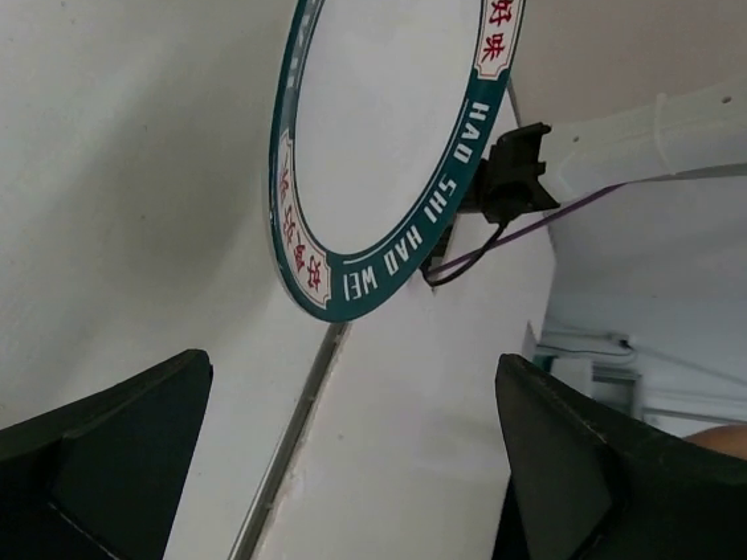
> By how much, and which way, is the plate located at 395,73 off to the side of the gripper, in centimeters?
1.5 to the right
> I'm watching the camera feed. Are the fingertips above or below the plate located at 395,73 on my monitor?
below
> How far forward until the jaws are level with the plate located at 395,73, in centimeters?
12.0
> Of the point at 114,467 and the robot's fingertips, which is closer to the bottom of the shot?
the point at 114,467
